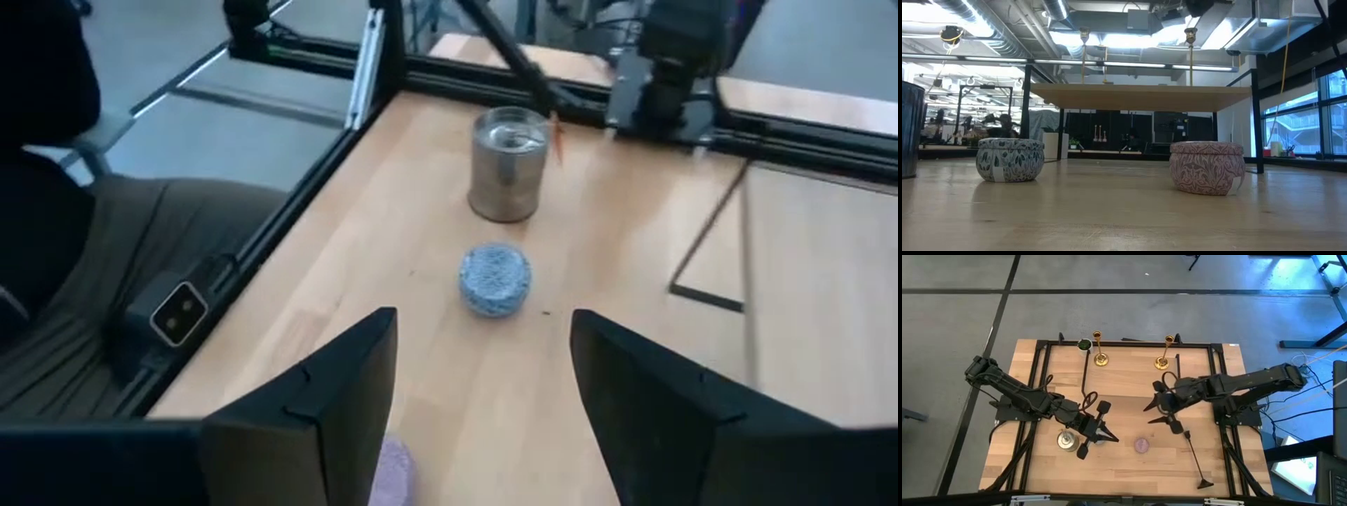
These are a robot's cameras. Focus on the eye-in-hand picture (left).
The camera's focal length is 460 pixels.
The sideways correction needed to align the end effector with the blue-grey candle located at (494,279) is 3 centimeters right.
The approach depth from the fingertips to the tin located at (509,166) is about 33 centimeters.
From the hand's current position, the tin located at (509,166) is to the right.
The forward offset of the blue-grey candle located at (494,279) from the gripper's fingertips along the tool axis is 25 centimeters.
